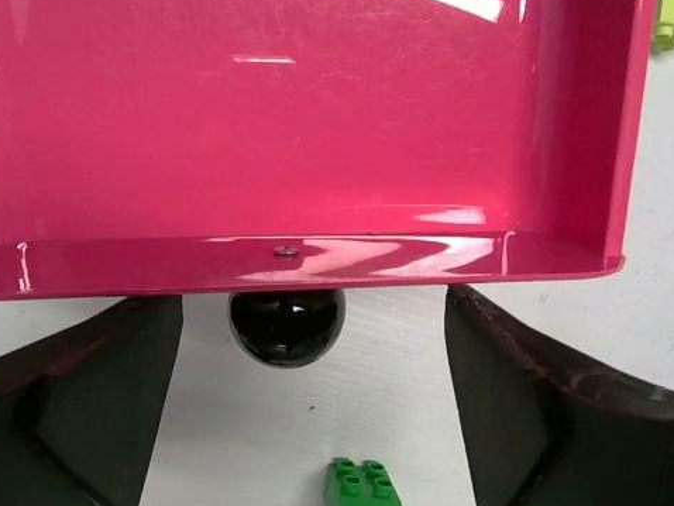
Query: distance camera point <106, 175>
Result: 0.148 meters.
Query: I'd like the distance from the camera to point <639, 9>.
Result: 0.125 meters.
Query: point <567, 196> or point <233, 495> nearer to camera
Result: Point <567, 196>.
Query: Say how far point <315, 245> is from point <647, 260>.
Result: 0.245 meters.
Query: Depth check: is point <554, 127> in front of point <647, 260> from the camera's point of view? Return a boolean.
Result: True
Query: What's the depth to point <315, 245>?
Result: 0.151 meters.
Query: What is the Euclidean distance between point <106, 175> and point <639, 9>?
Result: 0.139 meters.
